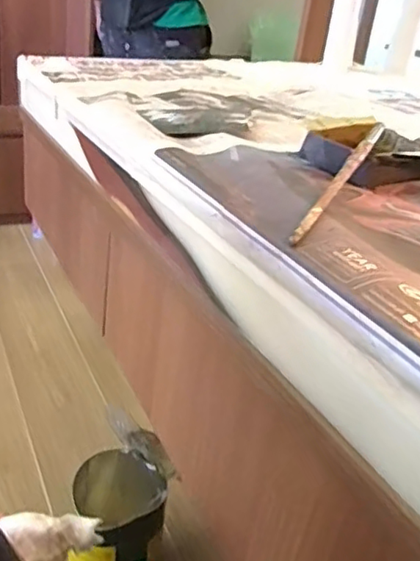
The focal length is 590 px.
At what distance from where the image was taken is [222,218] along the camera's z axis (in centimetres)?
34.2

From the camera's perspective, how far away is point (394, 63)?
1.055 meters

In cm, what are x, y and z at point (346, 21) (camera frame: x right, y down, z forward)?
(21.8, -42.3, 100.2)

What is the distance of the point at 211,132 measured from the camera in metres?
0.496

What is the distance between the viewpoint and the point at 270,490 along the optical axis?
35.9 centimetres

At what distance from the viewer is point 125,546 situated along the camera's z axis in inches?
34.70

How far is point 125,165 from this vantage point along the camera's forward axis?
49.2 cm

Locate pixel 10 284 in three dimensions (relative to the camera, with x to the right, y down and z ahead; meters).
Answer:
(-0.651, 0.015, 1.856)

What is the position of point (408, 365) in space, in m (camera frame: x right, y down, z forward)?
(0.073, 0.031, 0.230)

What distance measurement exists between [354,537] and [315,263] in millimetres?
137

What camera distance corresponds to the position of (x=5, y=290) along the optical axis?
181.8 centimetres

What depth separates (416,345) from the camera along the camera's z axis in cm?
22.7

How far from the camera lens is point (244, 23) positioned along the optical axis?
273.9 centimetres
